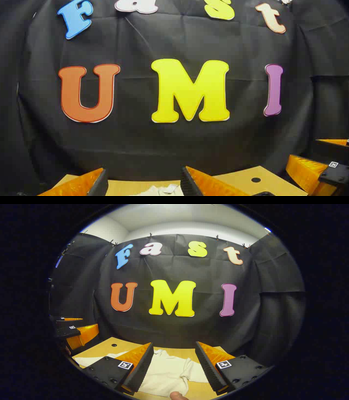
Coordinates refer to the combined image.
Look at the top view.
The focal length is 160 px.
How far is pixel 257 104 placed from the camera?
73.7cm

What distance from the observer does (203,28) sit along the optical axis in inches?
28.58

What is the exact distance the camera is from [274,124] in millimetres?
762

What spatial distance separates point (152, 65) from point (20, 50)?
0.767 meters

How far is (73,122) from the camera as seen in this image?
59.6 cm

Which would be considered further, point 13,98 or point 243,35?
point 243,35

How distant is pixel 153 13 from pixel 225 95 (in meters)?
0.582

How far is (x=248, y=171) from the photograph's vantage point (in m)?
0.727

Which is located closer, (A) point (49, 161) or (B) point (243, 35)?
(A) point (49, 161)

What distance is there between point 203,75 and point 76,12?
0.798 metres

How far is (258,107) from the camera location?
73.7cm

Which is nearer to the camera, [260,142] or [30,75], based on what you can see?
[30,75]

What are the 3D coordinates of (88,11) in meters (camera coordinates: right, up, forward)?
(-0.443, 0.558, 0.638)

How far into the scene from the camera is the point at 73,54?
0.615 m

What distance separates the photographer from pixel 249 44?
777mm

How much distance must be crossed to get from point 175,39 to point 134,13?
264 millimetres

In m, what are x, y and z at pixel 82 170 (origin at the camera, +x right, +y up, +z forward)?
(-0.432, -0.404, 0.588)

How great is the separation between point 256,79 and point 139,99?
1.979ft

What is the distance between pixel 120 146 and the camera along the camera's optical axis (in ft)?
2.055

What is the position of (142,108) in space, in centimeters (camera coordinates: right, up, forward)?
(-13.5, -5.1, 65.4)

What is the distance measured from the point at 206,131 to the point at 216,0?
2.809ft
